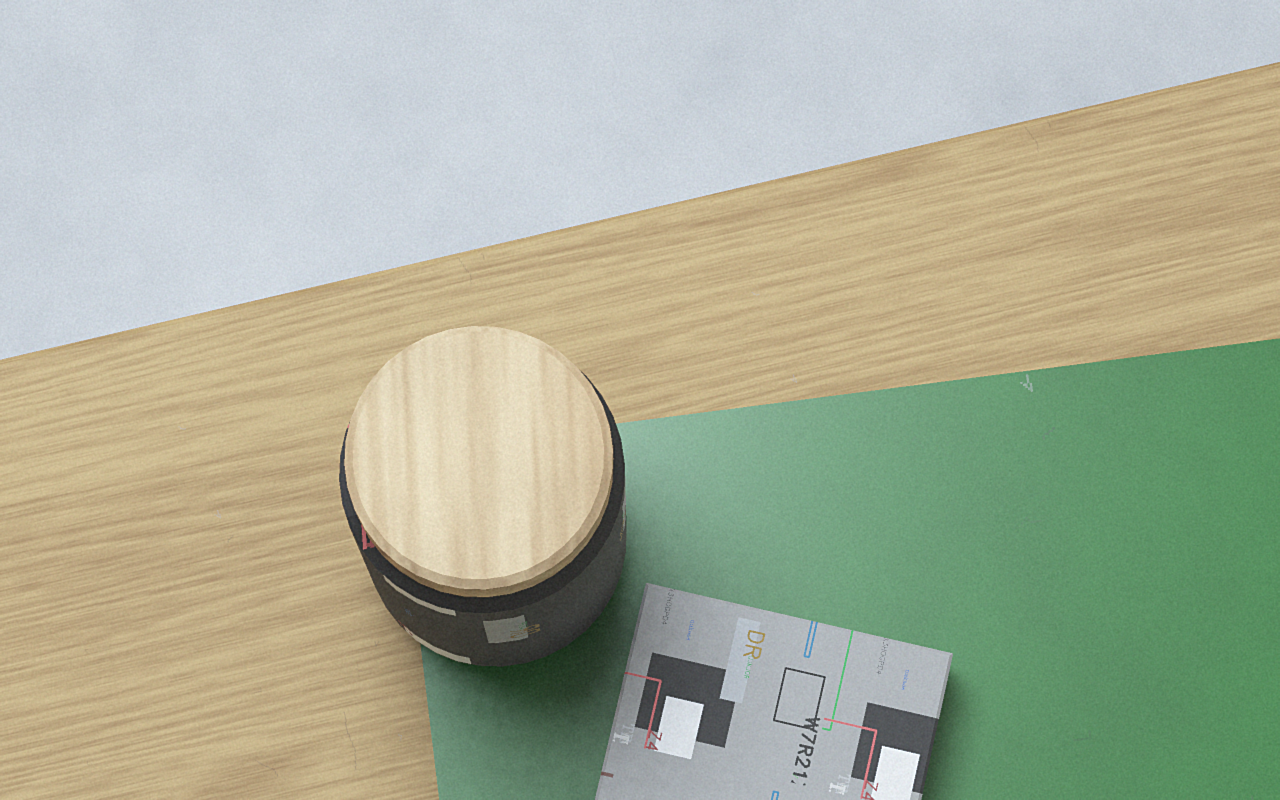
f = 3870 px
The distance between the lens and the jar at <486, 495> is 87 cm.
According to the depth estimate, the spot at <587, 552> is 89 cm from the camera.
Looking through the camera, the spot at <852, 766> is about 95 cm away.
